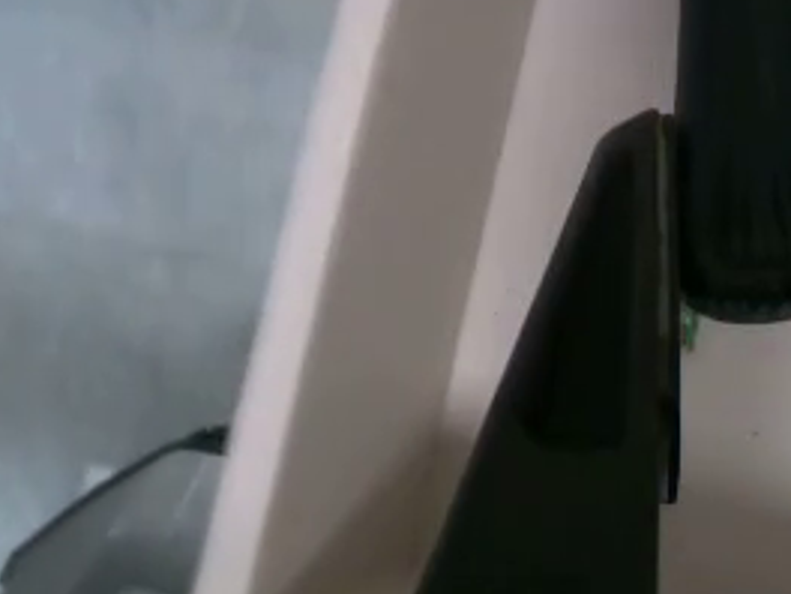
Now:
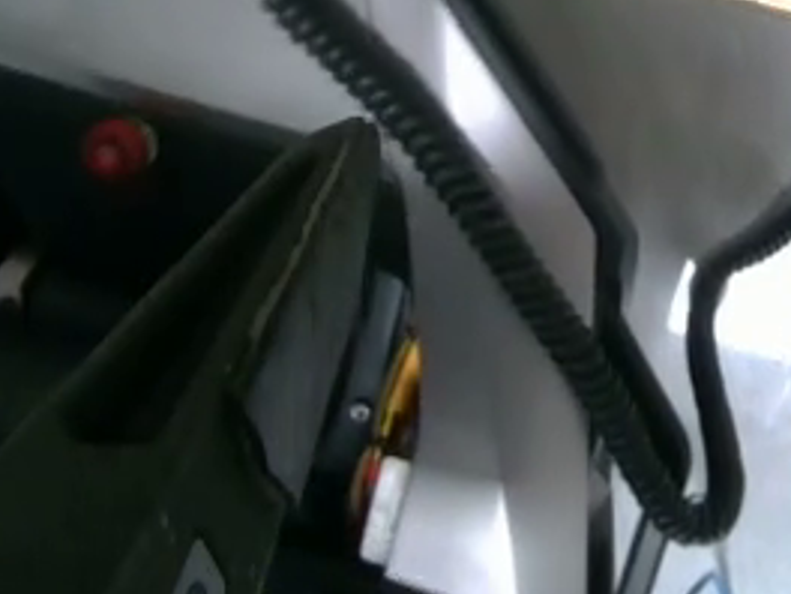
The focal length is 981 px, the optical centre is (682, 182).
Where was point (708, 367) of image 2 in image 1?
out of view
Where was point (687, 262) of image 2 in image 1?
out of view
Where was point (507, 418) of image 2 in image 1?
out of view
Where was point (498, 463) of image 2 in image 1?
out of view
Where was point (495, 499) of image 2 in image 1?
out of view
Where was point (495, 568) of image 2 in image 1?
out of view
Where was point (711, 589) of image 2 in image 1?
out of view
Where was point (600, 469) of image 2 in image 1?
out of view
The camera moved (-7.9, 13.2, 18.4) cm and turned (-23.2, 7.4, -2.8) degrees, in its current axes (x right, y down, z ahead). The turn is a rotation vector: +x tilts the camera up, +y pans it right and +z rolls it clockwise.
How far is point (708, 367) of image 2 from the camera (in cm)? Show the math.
In image 1: out of view, so can't triangulate
Estimated depth ≈ 73.5 cm
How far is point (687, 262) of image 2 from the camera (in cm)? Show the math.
In image 1: out of view, so can't triangulate
Estimated depth ≈ 75.2 cm
